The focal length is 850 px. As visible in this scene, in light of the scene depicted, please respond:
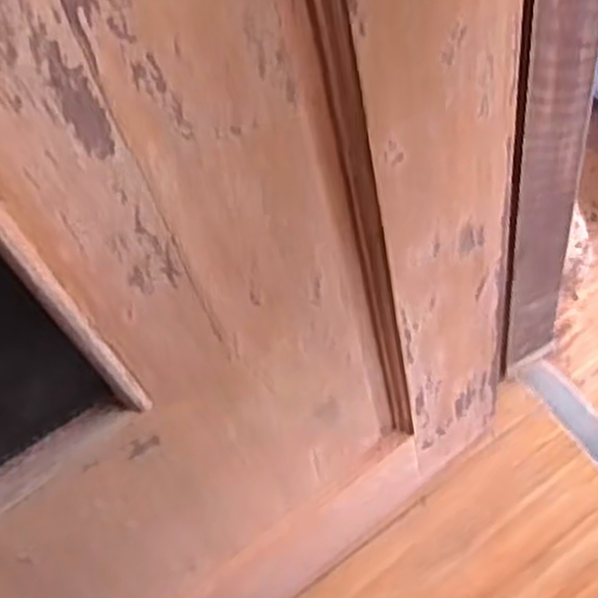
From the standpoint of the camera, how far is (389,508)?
0.777 meters

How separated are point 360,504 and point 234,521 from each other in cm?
15.9

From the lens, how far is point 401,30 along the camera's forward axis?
1.178 ft

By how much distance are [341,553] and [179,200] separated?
49.9 centimetres

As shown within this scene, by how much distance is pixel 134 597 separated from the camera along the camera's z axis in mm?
601

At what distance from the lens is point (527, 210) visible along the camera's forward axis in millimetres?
624

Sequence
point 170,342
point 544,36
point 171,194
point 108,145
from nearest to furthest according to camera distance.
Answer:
point 108,145 < point 171,194 < point 170,342 < point 544,36

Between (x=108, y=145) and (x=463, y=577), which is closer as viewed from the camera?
(x=108, y=145)

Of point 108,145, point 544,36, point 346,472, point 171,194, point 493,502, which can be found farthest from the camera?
point 493,502

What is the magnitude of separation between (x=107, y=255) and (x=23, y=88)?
8.8 centimetres

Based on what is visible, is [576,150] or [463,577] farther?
[463,577]

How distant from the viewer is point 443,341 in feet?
1.989

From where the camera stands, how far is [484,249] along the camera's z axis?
0.542 meters

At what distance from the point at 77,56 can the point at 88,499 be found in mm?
271

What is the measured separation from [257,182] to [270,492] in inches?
12.01

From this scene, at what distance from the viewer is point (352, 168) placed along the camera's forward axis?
1.347 ft

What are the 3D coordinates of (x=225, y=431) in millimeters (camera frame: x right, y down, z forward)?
(-41, 79, 520)

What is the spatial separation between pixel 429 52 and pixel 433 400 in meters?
0.349

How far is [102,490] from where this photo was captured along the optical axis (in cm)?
48.0

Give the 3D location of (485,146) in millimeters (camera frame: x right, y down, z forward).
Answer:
(105, -85, 464)

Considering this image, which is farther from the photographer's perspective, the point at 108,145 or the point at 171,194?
the point at 171,194

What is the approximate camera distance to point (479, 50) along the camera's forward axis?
0.400 m

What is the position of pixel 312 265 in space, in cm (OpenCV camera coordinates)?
(0.9, -1.8, 45.4)
